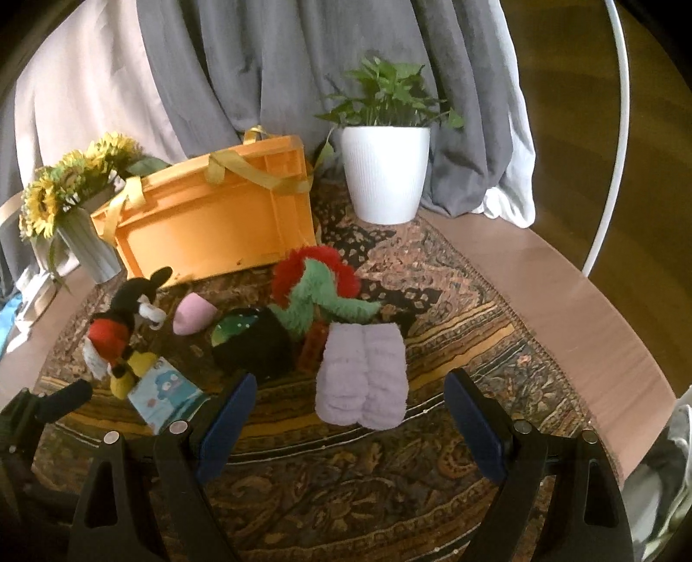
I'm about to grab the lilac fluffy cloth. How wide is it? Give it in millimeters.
~54mm
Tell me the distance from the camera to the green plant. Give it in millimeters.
~342mm
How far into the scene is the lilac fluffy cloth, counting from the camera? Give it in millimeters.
~155mm
